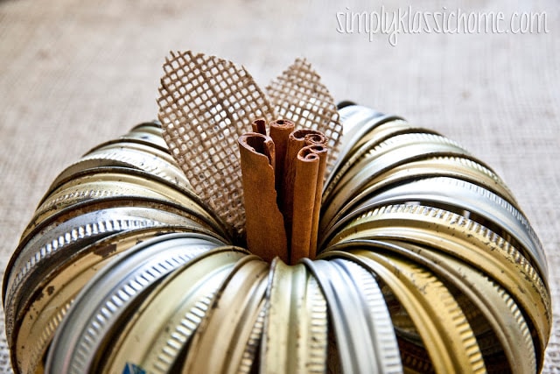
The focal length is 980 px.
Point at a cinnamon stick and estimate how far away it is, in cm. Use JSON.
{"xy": [262, 198], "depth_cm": 42.4}
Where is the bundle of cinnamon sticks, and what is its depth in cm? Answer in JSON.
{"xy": [282, 189], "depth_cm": 44.5}
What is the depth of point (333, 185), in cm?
46.6
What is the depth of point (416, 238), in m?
0.41
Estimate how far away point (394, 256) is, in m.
0.41
